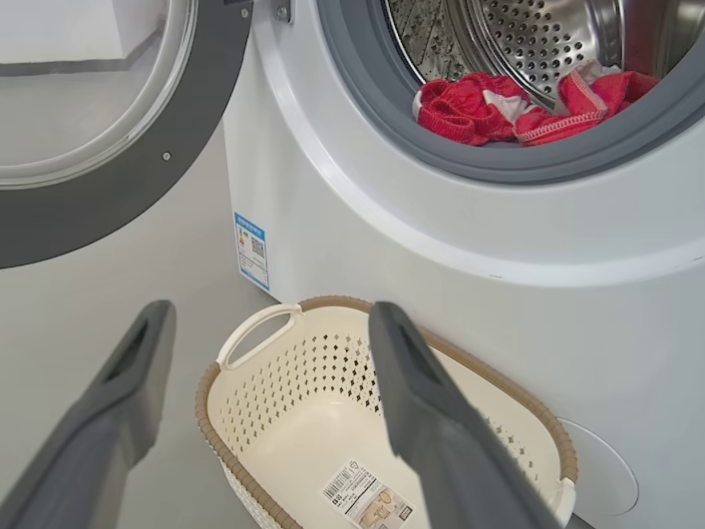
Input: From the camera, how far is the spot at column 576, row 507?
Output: It's 0.489 m away.
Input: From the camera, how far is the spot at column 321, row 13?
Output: It's 0.434 m away.
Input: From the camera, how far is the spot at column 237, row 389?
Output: It's 0.480 m away.
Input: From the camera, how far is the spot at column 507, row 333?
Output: It's 0.450 m away.
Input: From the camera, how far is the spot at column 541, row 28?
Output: It's 0.663 m away.
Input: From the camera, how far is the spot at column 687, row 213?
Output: It's 0.332 m away.
